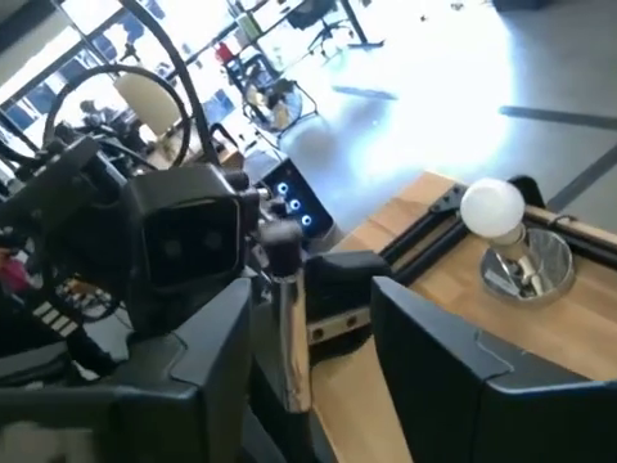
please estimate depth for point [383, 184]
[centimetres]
244.6
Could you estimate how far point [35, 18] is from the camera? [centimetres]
368.5
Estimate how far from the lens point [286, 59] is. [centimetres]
422.1
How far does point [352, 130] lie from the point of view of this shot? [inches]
125.9
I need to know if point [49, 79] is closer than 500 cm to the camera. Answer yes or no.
yes
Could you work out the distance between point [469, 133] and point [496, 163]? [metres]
0.384
